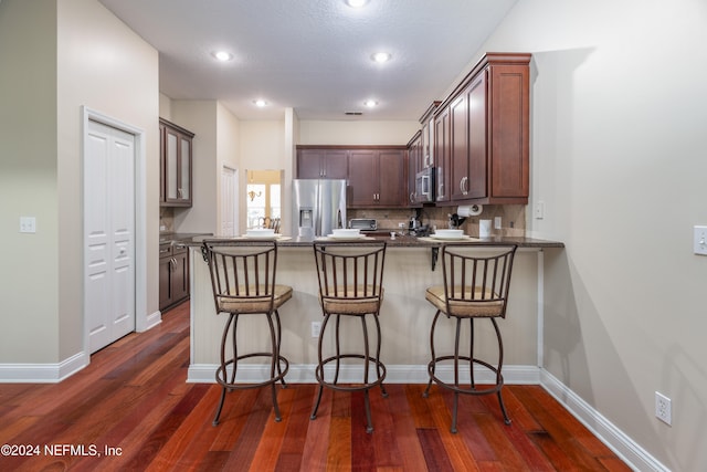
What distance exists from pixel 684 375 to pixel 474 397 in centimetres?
117

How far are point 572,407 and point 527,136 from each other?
1.78 m

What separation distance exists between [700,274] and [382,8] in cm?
270

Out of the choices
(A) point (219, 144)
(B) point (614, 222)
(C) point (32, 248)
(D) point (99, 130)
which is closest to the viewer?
(B) point (614, 222)

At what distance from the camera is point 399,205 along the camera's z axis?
19.5ft

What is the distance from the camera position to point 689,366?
1442 millimetres

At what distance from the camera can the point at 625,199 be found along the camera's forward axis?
5.73 ft

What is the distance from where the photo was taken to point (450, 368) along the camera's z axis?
8.46 ft

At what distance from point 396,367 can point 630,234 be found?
5.31ft

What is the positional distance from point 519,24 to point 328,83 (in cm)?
237

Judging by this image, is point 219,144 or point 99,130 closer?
point 99,130

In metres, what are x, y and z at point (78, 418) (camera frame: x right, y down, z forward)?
(-1.60, 1.06, 2.10)

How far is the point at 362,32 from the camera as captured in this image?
3252mm

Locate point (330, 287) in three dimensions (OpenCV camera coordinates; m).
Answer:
(-0.15, 0.35, 2.42)

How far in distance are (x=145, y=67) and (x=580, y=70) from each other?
3755 millimetres

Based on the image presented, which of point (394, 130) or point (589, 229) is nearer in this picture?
point (589, 229)

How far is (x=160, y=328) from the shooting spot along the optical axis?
12.2ft

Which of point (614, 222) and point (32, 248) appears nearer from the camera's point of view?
point (614, 222)

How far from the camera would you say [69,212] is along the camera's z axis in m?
2.66

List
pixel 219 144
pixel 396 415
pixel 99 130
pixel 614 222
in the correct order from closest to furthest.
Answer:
pixel 614 222, pixel 396 415, pixel 99 130, pixel 219 144

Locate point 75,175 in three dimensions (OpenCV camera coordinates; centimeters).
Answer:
(-210, -46, 272)

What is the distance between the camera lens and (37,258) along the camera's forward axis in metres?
2.55

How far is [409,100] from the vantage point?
512cm
